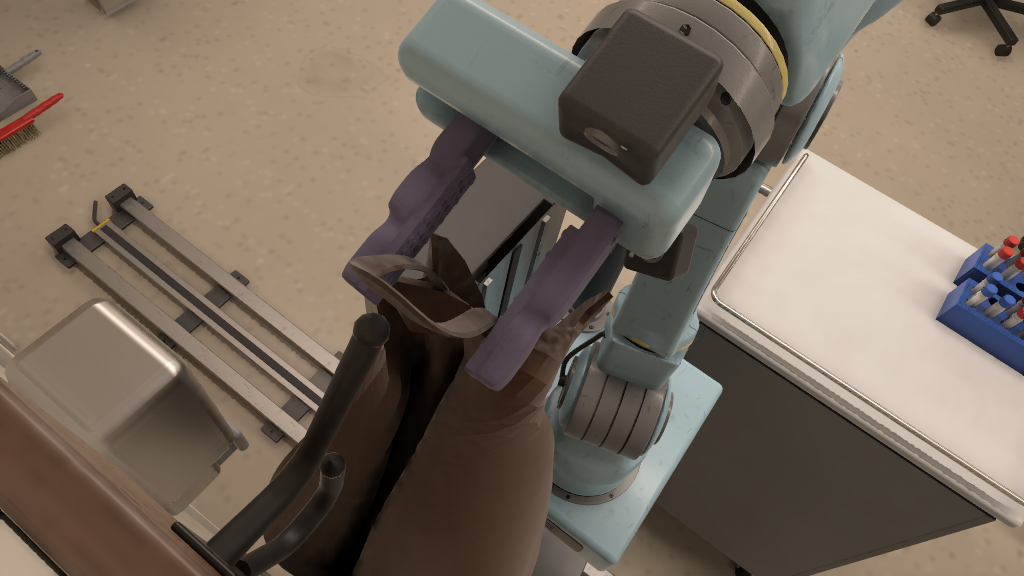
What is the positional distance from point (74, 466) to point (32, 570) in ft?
0.088

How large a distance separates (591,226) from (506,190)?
22.40 inches

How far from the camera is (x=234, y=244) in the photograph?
6.996 ft

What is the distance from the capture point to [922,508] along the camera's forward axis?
1124 mm

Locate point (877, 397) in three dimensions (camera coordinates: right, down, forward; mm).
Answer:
(574, 172, 1091)

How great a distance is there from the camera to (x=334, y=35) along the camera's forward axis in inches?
103.89

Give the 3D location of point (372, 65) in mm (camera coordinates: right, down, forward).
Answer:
(-519, -827, 2584)

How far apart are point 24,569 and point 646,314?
0.609m

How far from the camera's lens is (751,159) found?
0.758ft

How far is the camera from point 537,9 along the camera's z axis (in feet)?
9.380

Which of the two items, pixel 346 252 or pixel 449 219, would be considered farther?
pixel 346 252

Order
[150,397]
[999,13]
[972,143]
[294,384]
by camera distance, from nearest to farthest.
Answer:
1. [150,397]
2. [294,384]
3. [972,143]
4. [999,13]

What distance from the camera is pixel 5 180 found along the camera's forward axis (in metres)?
2.146

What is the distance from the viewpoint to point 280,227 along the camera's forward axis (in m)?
2.183

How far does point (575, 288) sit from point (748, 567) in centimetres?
172.4

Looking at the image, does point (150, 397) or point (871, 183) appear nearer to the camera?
point (150, 397)

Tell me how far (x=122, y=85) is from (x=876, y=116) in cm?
283.0

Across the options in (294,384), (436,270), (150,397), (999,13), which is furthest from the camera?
(999,13)

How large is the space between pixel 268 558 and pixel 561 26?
286.2 cm

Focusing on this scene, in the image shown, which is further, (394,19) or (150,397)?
(394,19)

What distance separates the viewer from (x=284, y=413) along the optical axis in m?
1.849

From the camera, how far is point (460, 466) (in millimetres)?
300

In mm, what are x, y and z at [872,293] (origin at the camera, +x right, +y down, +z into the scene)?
(619, 9, 1192)
